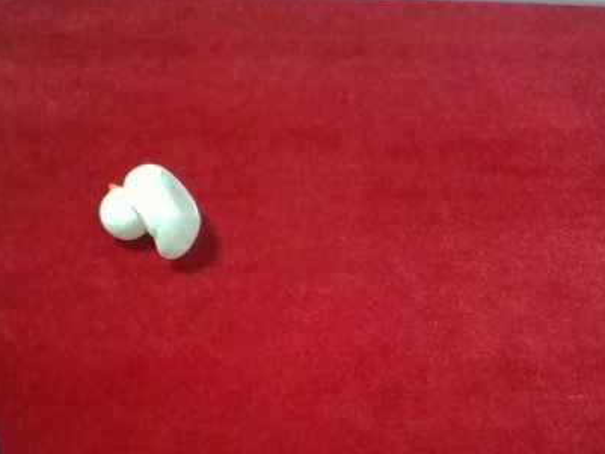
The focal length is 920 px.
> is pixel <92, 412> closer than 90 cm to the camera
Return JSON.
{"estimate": true}
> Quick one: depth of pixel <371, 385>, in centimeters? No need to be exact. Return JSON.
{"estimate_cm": 45}
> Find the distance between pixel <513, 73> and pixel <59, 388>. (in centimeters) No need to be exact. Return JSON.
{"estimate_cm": 36}
